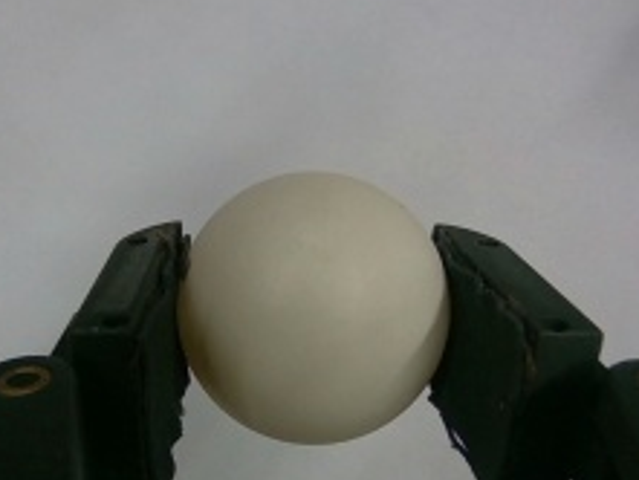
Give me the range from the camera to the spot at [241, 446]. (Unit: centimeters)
20.3 centimeters
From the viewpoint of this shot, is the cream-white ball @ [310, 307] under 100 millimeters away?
Yes
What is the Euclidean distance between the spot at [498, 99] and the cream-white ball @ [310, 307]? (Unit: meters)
0.225 meters
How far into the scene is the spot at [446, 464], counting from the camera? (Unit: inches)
8.3 inches
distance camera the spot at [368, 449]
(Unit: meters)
0.208 meters
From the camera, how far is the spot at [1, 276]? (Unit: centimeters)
21.6 centimeters
